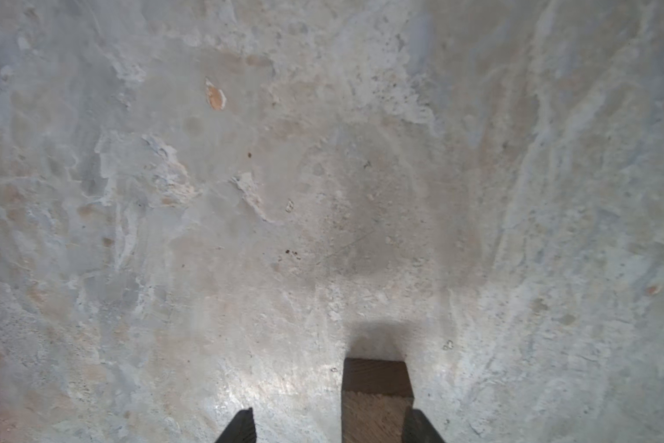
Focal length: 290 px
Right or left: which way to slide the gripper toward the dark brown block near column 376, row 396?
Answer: right
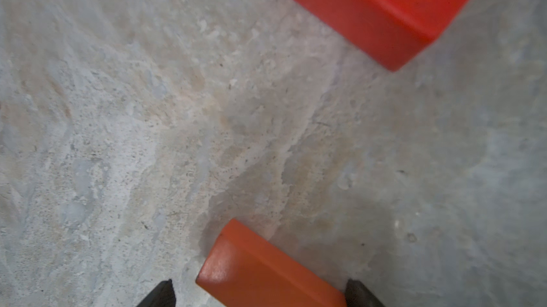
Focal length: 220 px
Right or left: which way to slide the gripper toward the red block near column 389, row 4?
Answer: right
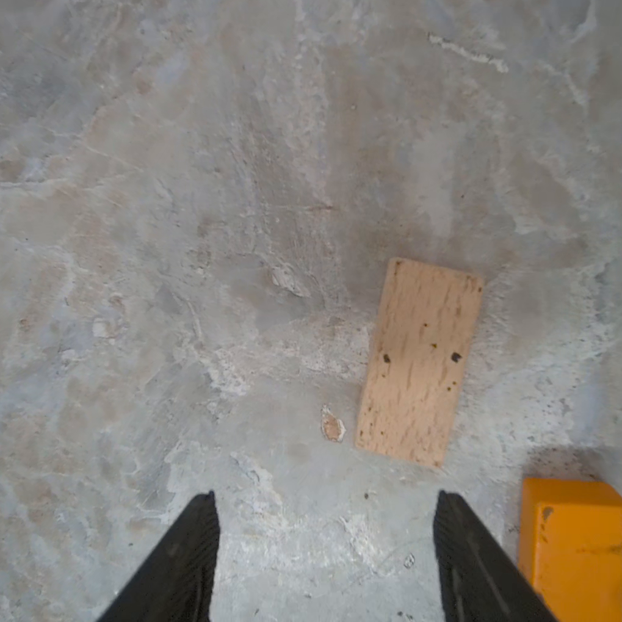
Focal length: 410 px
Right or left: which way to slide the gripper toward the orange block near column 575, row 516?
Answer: right
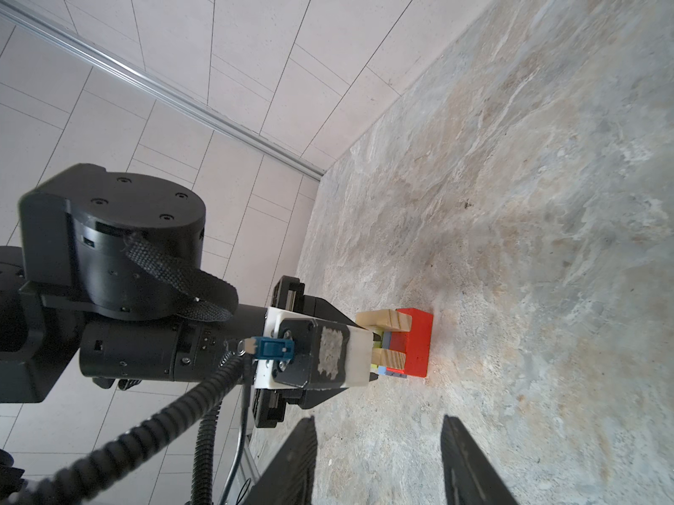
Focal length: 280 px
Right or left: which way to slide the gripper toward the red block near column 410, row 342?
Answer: right
